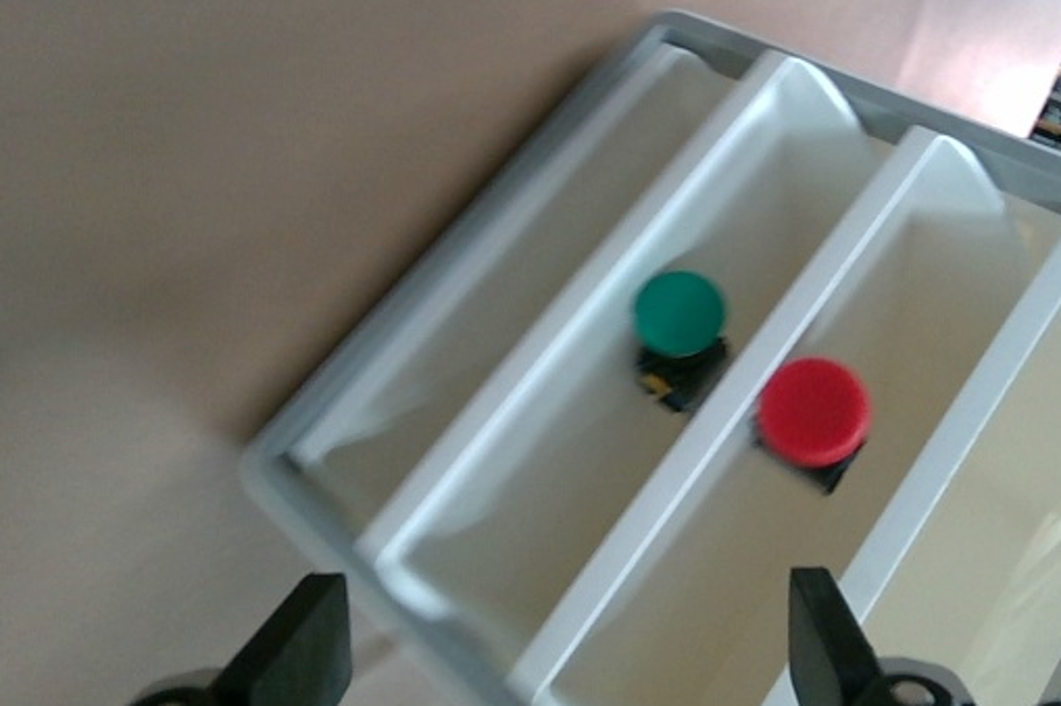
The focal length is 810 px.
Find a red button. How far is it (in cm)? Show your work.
Location: (813, 415)
Edge pixels: (757, 413), (870, 413)
Size in the image = 870 - 757 = 113 px
True size ≈ 3.9 cm
Distance from the camera = focal length * true size / size in the image = 810 * 3.9 / 113 = 28.0 cm
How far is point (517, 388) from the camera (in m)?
0.287
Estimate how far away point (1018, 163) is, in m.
0.309
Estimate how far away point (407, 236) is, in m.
0.344
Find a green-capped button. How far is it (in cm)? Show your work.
Location: (680, 305)
Edge pixels: (634, 314), (724, 314)
Size in the image = 724 - 634 = 90 px
True size ≈ 3.7 cm
Distance from the camera = focal length * true size / size in the image = 810 * 3.7 / 90 = 33.3 cm
